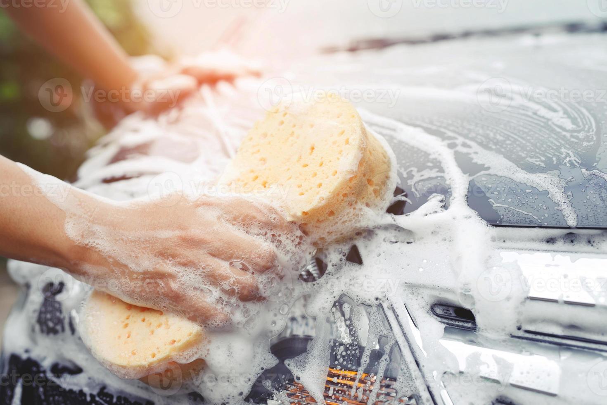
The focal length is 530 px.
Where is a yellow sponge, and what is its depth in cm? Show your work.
Position in the image: (261, 162)
Edges: (98, 359), (360, 121)
Size in pixels = sqrt((360 - 98)^2 + (359 - 121)^2) = 354 px
True size: about 20.0 cm
Distance = focal length * true size / size in pixels = 530 * 20.0 / 354 = 29.9 cm
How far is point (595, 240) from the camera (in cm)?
26.7
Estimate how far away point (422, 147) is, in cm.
33.5
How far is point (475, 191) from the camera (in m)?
0.299
